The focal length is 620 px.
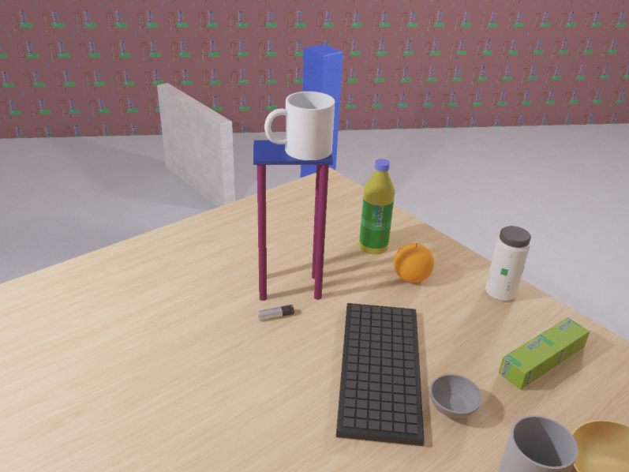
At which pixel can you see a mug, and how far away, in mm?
(305, 125), 989 mm

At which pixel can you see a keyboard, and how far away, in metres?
(380, 376), 1.009 metres

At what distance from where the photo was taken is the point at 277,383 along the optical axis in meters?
1.006

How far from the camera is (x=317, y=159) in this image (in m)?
1.024

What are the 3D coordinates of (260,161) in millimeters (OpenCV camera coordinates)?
(-89, -123, 1015)

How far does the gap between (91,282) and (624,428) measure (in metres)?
0.966

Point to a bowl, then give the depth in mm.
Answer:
(454,395), 994 mm

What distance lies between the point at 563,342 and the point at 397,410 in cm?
33.0

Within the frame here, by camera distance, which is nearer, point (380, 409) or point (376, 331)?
point (380, 409)

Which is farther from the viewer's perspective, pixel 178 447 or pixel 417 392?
pixel 417 392

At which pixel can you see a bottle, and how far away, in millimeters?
(377,210), 1260 millimeters

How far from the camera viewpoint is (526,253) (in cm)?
114.7

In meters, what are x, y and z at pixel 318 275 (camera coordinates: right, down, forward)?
(0.007, 0.073, 1.155)

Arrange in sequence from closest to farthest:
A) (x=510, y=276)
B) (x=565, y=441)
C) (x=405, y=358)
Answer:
(x=565, y=441) → (x=405, y=358) → (x=510, y=276)

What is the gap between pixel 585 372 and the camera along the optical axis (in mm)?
1052

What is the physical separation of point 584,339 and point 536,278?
1602mm

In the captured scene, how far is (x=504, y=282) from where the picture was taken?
3.857 feet

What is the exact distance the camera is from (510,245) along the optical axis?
1.134 m

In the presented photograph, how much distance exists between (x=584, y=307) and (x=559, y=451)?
70.10 inches

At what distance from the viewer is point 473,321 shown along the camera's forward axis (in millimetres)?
1152

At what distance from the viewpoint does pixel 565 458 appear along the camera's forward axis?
83.7 cm
